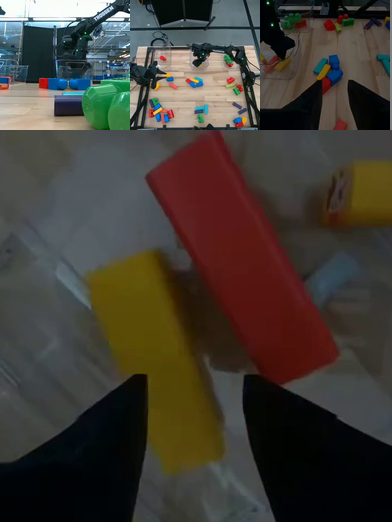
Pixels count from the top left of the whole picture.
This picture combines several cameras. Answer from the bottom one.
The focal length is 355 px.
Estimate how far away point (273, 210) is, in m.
0.112
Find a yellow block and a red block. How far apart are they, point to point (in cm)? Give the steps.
Yellow block: pixel (156, 370), depth ≈ 11.5 cm
Red block: pixel (242, 277), depth ≈ 10.0 cm
Difference across the image ≈ 3.7 cm
Depth difference = 11.5 − 10.0 = 1.5 cm
Distance = √(difference across the image² + depth difference²) = √(3.7² + 1.5²) = 4.0 cm
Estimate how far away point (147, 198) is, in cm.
11.8
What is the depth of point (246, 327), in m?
0.102
